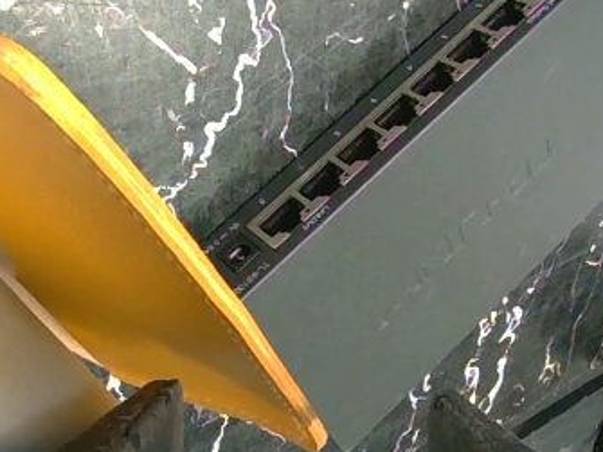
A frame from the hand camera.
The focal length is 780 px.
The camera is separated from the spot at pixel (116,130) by 7 inches.
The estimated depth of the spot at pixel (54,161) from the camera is 4 inches.
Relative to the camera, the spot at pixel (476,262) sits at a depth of 10 inches.
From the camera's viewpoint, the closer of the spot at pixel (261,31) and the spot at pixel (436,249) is the spot at pixel (261,31).
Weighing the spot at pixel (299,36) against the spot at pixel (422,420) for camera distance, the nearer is the spot at pixel (299,36).
